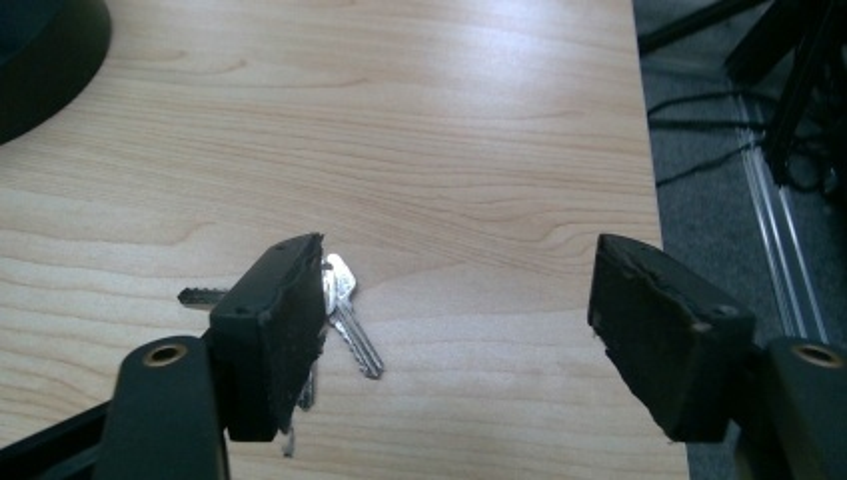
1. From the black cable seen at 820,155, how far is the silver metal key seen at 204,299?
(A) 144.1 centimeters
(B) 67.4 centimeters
(A) 144.1 centimeters
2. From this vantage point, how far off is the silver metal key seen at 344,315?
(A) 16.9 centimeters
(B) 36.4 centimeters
(A) 16.9 centimeters
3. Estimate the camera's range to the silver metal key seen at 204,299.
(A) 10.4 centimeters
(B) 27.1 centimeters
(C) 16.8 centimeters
(C) 16.8 centimeters
